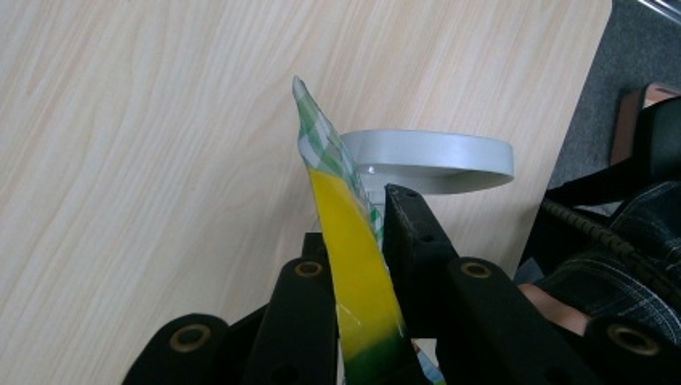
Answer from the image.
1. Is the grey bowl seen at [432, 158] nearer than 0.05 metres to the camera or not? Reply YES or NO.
NO.
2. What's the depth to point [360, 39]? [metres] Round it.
Roughly 0.29 metres.
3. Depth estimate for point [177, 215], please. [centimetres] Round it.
I'd estimate 27 centimetres.
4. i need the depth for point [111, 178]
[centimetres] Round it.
The camera is 27 centimetres from point [111, 178].
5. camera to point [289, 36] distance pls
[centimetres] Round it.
It's about 29 centimetres away.
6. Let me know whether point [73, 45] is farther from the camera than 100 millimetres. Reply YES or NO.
YES.
